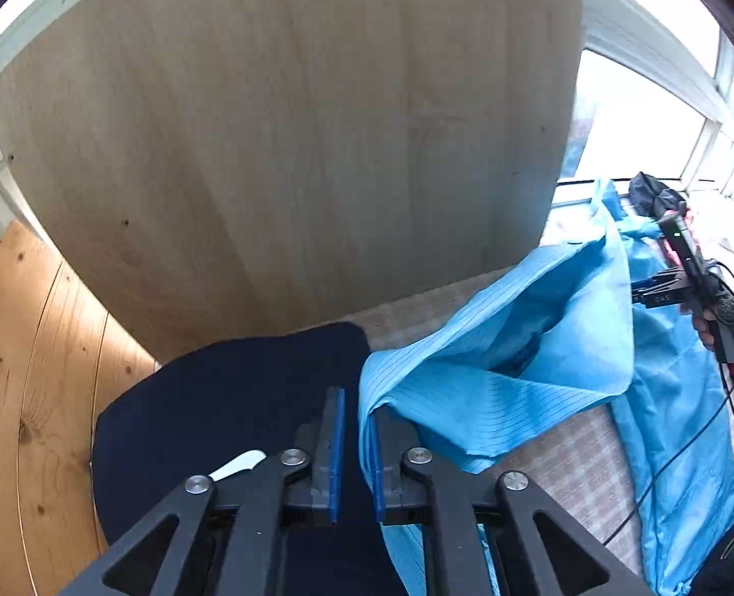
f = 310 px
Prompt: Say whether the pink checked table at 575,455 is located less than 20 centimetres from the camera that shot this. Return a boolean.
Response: False

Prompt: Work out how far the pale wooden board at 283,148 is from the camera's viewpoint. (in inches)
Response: The camera is 9.1 inches from the pale wooden board at 283,148.

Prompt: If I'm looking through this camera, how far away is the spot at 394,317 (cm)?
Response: I'd estimate 40.1 centimetres.

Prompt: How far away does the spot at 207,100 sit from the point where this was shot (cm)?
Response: About 17.6 centimetres from the camera.

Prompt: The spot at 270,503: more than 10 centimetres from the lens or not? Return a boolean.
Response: False

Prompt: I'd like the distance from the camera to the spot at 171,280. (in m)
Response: The depth is 0.281 metres.

